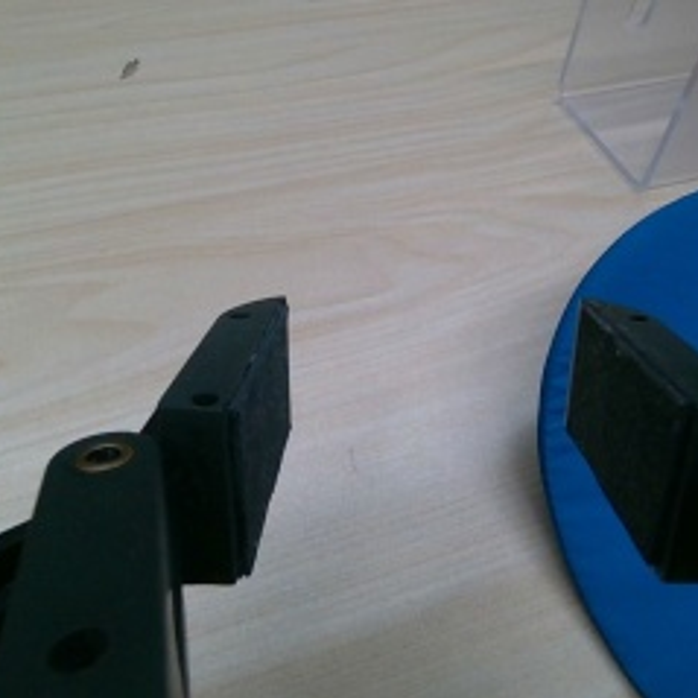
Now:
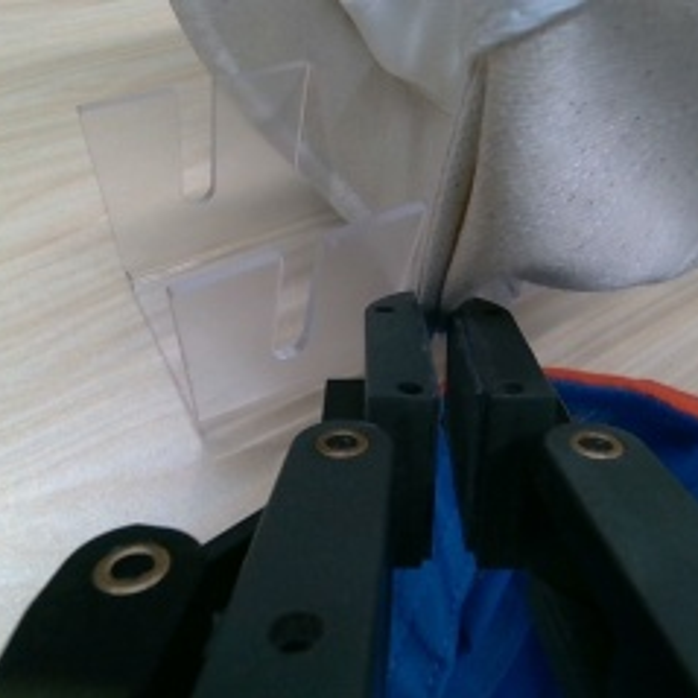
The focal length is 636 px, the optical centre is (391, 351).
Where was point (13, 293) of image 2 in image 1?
[471, 87]
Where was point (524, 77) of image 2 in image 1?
out of view
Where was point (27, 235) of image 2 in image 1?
[473, 57]
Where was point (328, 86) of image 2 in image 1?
out of view
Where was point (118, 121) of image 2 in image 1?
out of view
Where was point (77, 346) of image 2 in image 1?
[523, 121]
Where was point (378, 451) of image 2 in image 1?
on the gripper
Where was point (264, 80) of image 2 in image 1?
out of view
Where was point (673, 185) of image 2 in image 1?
out of view
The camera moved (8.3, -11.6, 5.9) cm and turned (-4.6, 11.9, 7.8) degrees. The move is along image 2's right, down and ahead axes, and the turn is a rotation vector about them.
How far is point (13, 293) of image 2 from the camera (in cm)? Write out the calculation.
Match in image 1: (471, 87)
Lens distortion: small
Corrected for the turn = (471, 87) rotated by (4.6, -11.9, -7.8) degrees = (298, 25)
Shift in x = 298 - 13 = 285 px
Pixels from centre = 298 - 391 = -93 px
Depth = (focal length * move right - pixels from centre * move ahead) / shift = (636 * 8.3 - (-93) * 5.9) / 285 = (5278.8 - (-548.7)) / 285 = 5827.5 / 285 = 20.4 cm
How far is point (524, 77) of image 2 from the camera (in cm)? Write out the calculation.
Match in image 1: out of view, so can't triangulate
Depth by eye ~ 8.6 cm
